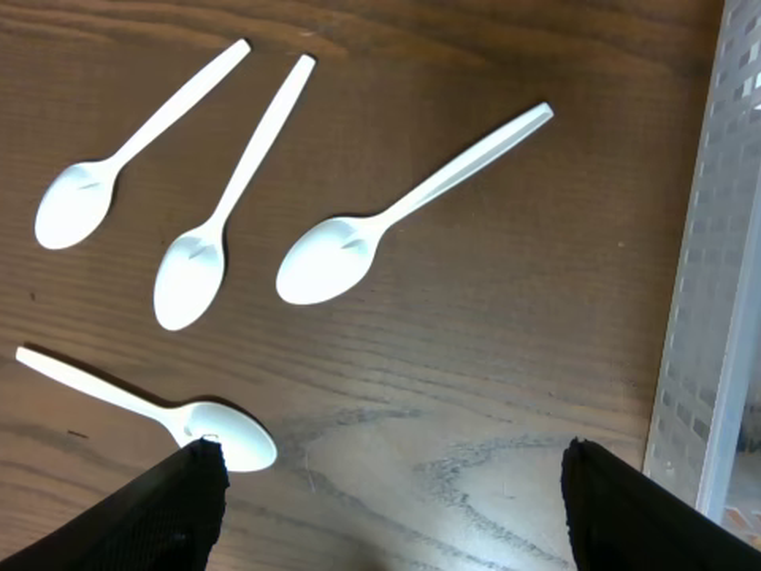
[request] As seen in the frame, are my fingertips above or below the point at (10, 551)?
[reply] above
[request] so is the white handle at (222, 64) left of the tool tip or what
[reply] yes
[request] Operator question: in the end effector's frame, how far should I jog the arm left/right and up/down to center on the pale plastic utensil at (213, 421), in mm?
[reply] left by 99 mm / down by 125 mm
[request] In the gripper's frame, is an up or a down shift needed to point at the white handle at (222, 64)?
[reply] up
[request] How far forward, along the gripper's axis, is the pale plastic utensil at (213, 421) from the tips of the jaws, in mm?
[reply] 157 mm
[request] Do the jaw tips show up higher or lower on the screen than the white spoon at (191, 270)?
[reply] lower
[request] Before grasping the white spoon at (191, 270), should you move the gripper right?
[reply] no
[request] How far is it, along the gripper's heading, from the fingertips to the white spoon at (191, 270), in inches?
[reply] 7.5 in
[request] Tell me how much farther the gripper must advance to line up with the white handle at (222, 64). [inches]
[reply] 9.0 in
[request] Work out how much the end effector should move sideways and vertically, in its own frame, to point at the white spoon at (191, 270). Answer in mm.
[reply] left by 109 mm / down by 46 mm
